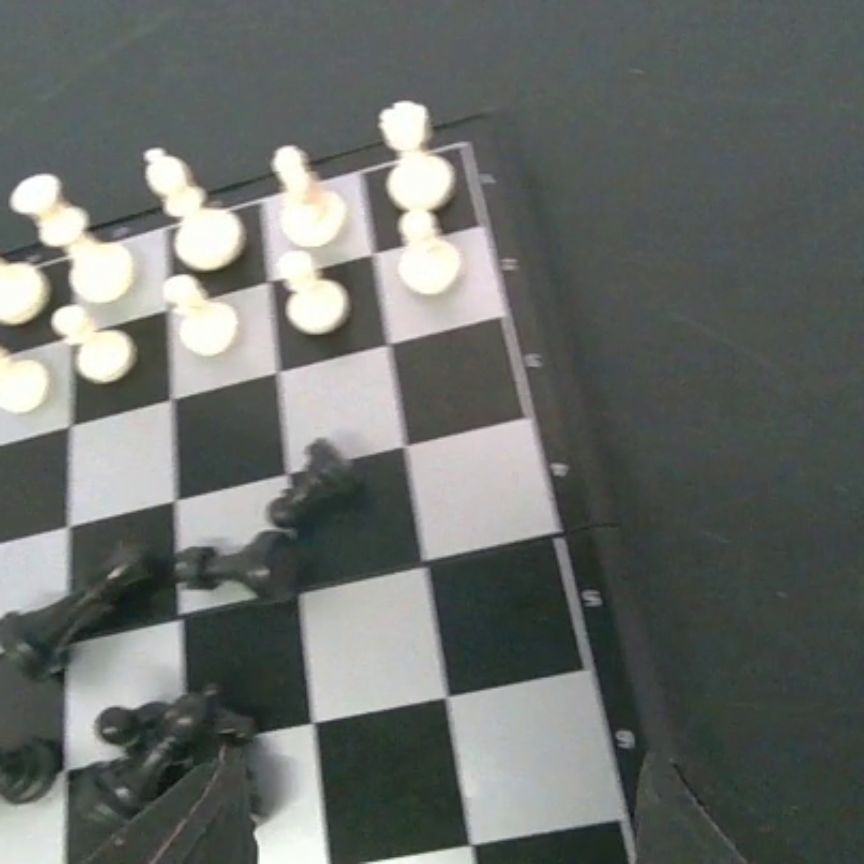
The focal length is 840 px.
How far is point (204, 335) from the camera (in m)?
0.23
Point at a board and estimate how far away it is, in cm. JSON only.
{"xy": [440, 695], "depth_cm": 18.8}
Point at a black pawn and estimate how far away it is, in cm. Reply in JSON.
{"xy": [326, 481], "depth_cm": 20.3}
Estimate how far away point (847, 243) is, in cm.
22.6
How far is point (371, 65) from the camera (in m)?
0.29
